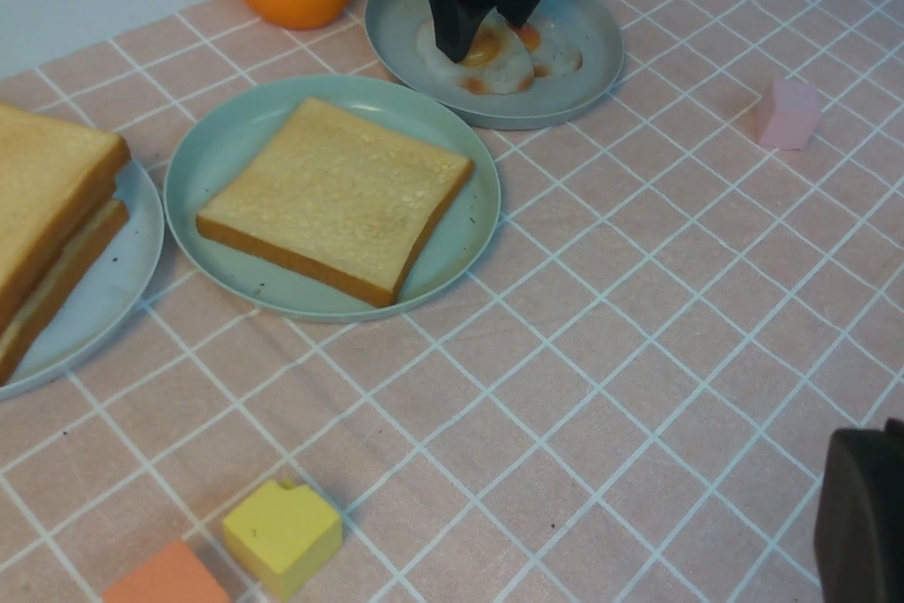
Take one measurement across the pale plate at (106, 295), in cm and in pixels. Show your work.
True span ≈ 12.8 cm
Opposite edges: (13, 395), (158, 197)
Apparent span = √((158 - 13)² + (395 - 197)²) = 245 px
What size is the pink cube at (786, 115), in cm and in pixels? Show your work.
True span ≈ 4.8 cm
Opposite edges: (783, 149), (791, 80)
Apparent span = √((791 - 783)² + (149 - 80)²) = 69 px
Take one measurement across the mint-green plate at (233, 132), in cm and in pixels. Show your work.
True span ≈ 19.0 cm
Opposite edges: (163, 198), (500, 198)
Apparent span = 500 - 163 = 337 px
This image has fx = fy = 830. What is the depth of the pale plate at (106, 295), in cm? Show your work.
Distance from the camera = focal length × true span / apparent span = 830 × 12.8 / 245 = 43.4 cm
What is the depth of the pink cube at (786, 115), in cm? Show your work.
Distance from the camera = focal length × true span / apparent span = 830 × 4.8 / 69 = 57.7 cm
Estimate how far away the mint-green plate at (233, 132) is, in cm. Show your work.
Distance from the camera = focal length × true span / apparent span = 830 × 19.0 / 337 = 46.8 cm
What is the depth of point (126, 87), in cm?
53.1
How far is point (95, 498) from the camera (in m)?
0.380
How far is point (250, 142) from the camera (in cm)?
51.7
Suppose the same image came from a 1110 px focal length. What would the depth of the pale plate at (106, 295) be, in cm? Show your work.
Distance from the camera = focal length × true span / apparent span = 1110 × 12.8 / 245 = 58.0 cm
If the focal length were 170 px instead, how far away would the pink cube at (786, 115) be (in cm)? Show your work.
Distance from the camera = focal length × true span / apparent span = 170 × 4.8 / 69 = 11.8 cm
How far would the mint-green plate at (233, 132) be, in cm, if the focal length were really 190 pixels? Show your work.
Distance from the camera = focal length × true span / apparent span = 190 × 19.0 / 337 = 10.7 cm
